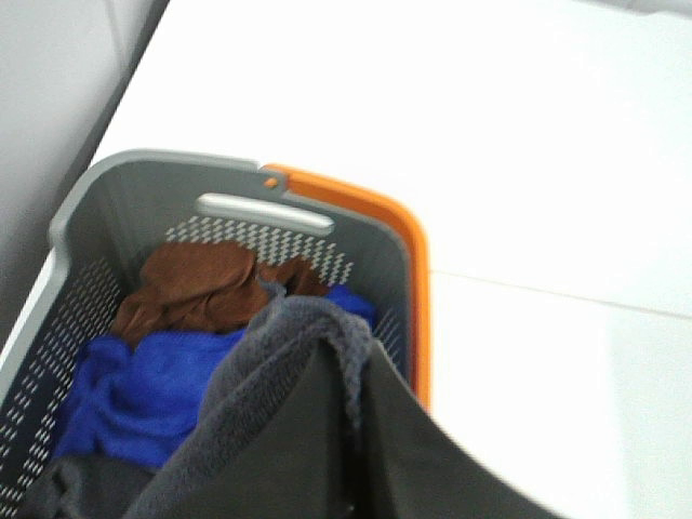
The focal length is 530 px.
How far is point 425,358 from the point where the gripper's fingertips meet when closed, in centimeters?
24.9

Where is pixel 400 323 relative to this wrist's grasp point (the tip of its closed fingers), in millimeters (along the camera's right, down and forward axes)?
(44, 36, 290)

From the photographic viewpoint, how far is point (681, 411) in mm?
582

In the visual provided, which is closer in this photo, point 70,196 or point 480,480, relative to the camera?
point 480,480

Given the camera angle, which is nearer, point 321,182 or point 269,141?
point 321,182

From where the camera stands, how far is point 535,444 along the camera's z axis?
0.538m

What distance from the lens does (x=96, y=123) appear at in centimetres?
66.2

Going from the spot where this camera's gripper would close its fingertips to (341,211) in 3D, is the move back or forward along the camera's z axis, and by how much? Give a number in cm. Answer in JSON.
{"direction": "forward", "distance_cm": 30.8}

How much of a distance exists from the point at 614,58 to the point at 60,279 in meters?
0.861

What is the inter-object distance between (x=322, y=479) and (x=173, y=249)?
0.440 meters

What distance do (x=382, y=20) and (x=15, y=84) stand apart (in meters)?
0.523

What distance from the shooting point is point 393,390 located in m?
0.092

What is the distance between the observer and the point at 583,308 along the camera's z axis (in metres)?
0.627

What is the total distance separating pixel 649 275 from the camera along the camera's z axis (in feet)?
2.181

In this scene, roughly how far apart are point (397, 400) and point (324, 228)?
0.369m

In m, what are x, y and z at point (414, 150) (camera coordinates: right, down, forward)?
(0.093, -0.112, 0.703)

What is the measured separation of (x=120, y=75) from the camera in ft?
2.299

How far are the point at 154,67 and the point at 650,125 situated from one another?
712mm

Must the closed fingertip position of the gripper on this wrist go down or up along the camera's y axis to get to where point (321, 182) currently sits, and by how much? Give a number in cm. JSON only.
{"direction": "up", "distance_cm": 7.3}

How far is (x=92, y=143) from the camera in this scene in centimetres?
65.9

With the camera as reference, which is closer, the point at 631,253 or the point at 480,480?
the point at 480,480

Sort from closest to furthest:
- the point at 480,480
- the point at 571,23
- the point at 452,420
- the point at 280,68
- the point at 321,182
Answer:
the point at 480,480 < the point at 321,182 < the point at 452,420 < the point at 280,68 < the point at 571,23

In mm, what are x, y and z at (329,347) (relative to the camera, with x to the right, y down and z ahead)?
(-3, 23, 110)

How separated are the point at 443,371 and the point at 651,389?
235mm

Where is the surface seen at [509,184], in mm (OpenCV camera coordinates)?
(217, -67, 700)

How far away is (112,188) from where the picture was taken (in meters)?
0.401

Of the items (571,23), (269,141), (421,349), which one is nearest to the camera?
(421,349)
